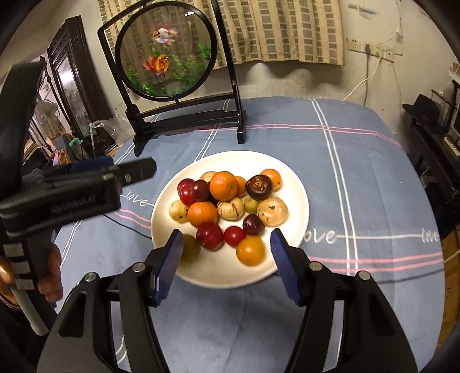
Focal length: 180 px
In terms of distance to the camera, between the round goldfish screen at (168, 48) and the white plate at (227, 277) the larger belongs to the round goldfish screen.
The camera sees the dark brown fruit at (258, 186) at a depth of 10 inches.
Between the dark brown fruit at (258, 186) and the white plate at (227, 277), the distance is 5 inches.
